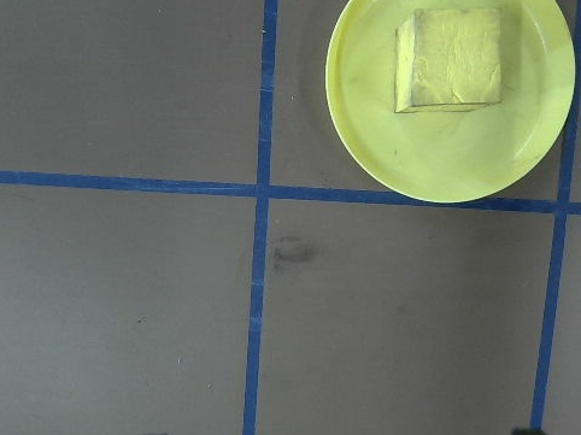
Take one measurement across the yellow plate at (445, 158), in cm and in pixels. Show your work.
True size: about 18.3 cm
Edge pixels: (326, 75), (574, 75)
Size in the image = 574 - 326 = 248 px
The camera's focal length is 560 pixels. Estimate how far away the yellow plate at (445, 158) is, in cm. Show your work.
Depth = focal length * true size / size in the image = 560 * 18.3 / 248 = 41.3 cm
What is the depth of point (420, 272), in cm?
44.3
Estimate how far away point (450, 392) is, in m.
0.46
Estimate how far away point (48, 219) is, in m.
0.43
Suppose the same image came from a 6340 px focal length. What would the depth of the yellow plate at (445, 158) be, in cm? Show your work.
Depth = focal length * true size / size in the image = 6340 * 18.3 / 248 = 467.8 cm
